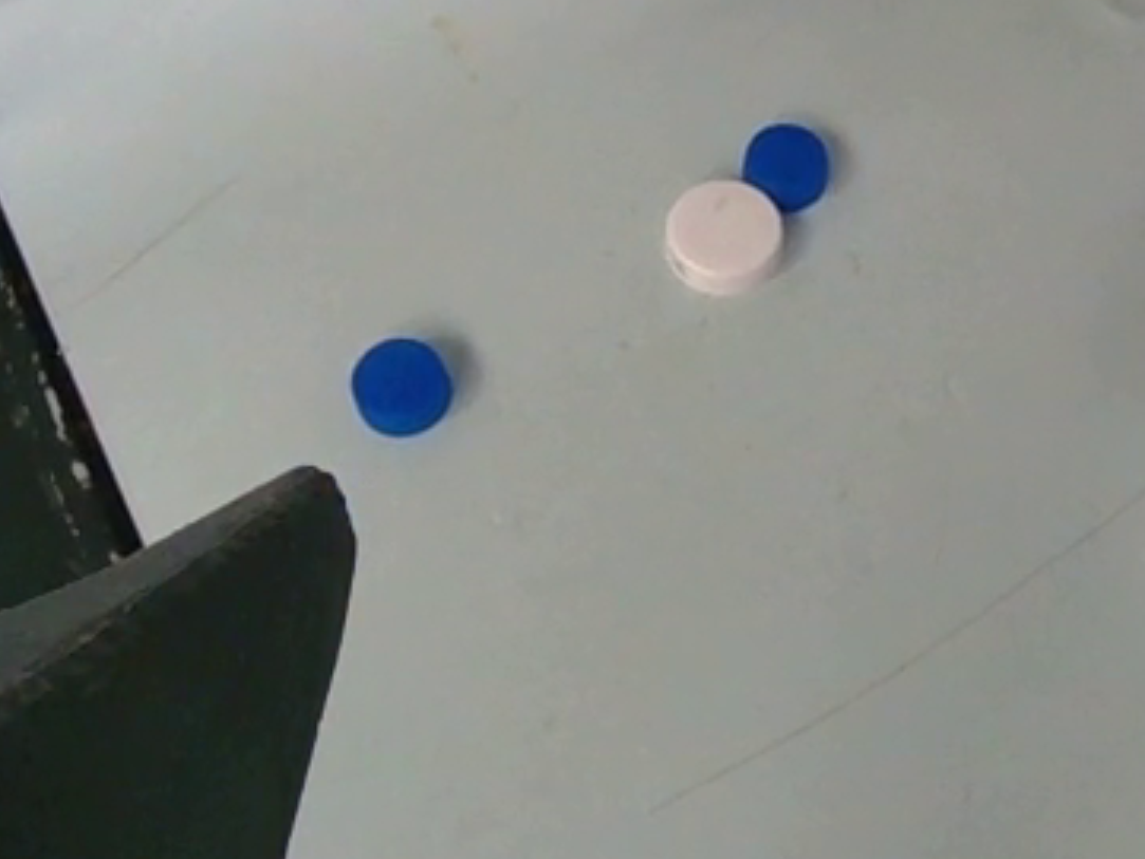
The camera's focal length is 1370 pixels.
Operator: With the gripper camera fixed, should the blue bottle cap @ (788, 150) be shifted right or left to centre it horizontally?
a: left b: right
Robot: a
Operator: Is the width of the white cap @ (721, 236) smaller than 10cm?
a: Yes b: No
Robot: a
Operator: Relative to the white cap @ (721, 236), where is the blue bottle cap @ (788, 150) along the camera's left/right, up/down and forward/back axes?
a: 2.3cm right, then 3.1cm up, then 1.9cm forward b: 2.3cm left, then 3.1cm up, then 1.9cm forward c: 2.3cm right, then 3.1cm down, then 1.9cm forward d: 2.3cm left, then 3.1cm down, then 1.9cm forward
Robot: a
